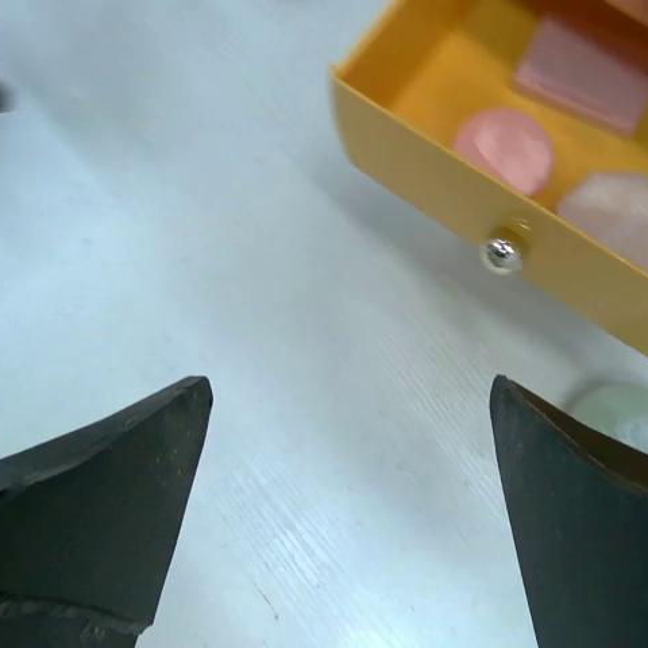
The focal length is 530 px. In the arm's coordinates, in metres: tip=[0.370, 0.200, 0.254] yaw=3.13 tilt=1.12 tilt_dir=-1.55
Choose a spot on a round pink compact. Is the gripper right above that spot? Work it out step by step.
Round pink compact: pixel (501, 141)
Going straight down, the gripper lands at: (379, 430)
Offset right in the picture: about 0.068 m
Offset up in the picture: about 0.148 m
Picture right, in the arm's axes = (cos(yaw), sin(yaw)) = (cos(3.13), sin(3.13)) = (-1.000, 0.012)
Picture up, in the arm's axes = (-sin(yaw), cos(yaw)) = (-0.012, -1.000)
Move = offset right * picture right + offset up * picture up = 0.068 * (-1.000, 0.012) + 0.148 * (-0.012, -1.000) = (-0.070, -0.147) m
Target = tip + move = (0.370, 0.200) + (-0.070, -0.147) = (0.300, 0.053) m
Length of the move = sqrt((-0.070)^2 + (-0.147)^2) = 0.163 m
Lined up (within 0.02 m)? 0.163 >= 0.02, so no
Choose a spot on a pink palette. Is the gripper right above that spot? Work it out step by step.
Pink palette: pixel (589, 73)
Going straight down, the gripper lands at: (379, 430)
Offset right in the picture: about 0.122 m
Offset up in the picture: about 0.194 m
Picture right, in the arm's axes = (cos(yaw), sin(yaw)) = (cos(3.13), sin(3.13)) = (-1.000, 0.012)
Picture up, in the arm's axes = (-sin(yaw), cos(yaw)) = (-0.012, -1.000)
Move = offset right * picture right + offset up * picture up = 0.122 * (-1.000, 0.012) + 0.194 * (-0.012, -1.000) = (-0.124, -0.193) m
Target = tip + move = (0.370, 0.200) + (-0.124, -0.193) = (0.246, 0.007) m
Length of the move = sqrt((-0.124)^2 + (-0.193)^2) = 0.229 m
Lined up (within 0.02 m)? 0.229 >= 0.02, so no
